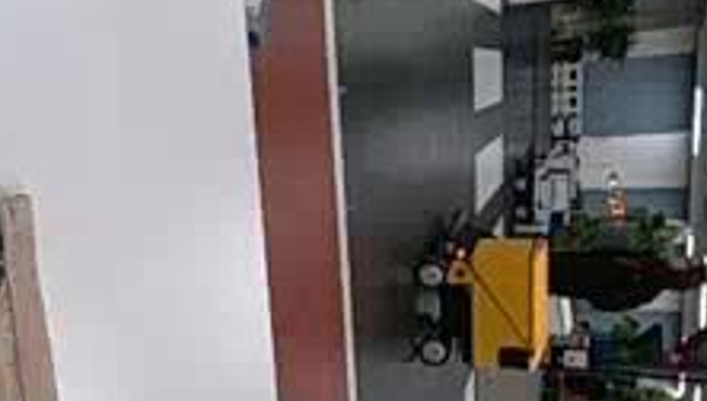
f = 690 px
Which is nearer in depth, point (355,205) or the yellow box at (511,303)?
Going with point (355,205).
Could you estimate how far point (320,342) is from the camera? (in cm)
Roughly 280.7 centimetres from the viewpoint.
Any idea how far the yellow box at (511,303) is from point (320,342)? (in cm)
My estimate is 174.8 centimetres.
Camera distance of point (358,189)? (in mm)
It's 3324 millimetres away.
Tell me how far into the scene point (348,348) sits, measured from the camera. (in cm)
Somewhere near 317.5 centimetres.
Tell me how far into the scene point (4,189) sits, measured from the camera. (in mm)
Somewhere near 213 millimetres.
